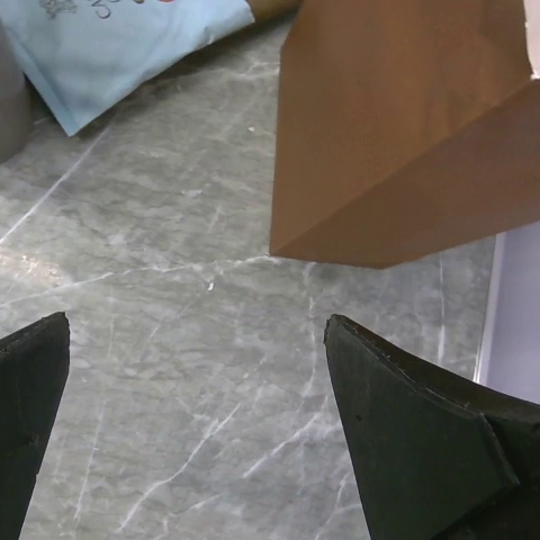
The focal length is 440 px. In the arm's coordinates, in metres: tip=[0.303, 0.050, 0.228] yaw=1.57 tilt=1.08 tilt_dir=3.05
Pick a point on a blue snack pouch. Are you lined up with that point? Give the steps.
Blue snack pouch: pixel (86, 53)
Spot straight below the gripper: (167, 341)
Error right in the picture ≈ -0.073 m
Error up in the picture ≈ 0.232 m
Picture right, in the arm's axes = (cos(yaw), sin(yaw)) = (cos(1.57), sin(1.57)) = (0.001, 1.000)
Picture up, in the arm's axes = (-sin(yaw), cos(yaw)) = (-1.000, 0.001)
Move = error right * picture right + error up * picture up = -0.073 * (0.001, 1.000) + 0.232 * (-1.000, 0.001) = (-0.232, -0.073) m
New position = tip + move = (0.303, 0.050) + (-0.232, -0.073) = (0.071, -0.023) m
Distance to move = sqrt((-0.232)^2 + (-0.073)^2) = 0.243 m
Lined up (within 0.02 m)? 0.243 >= 0.02, so no
